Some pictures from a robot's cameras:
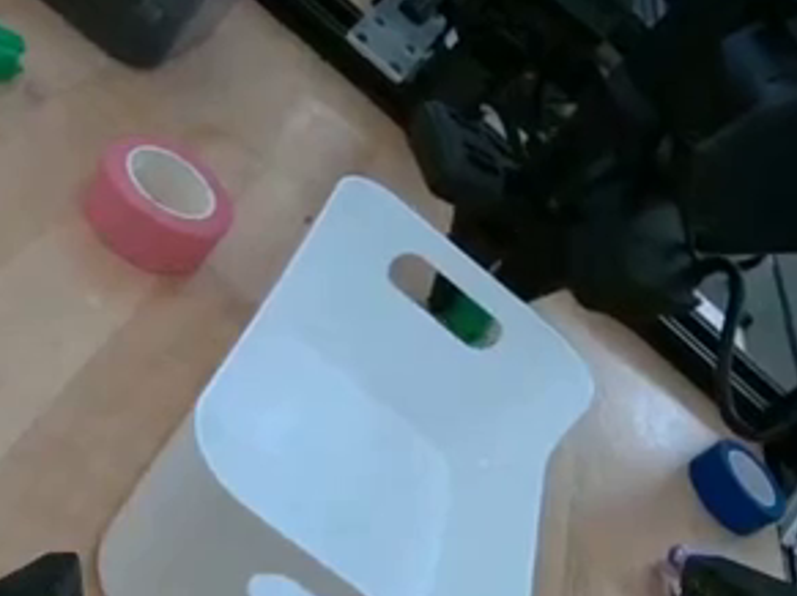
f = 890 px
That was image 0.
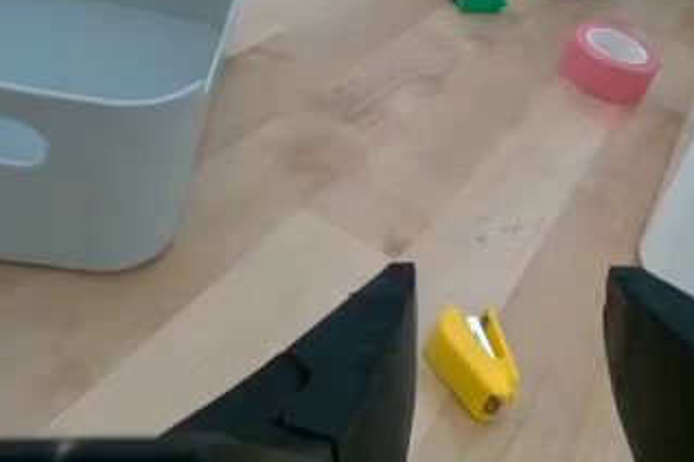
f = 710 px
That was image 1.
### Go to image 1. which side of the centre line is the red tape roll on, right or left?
Right

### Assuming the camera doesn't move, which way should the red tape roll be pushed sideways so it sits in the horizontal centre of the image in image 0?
Right

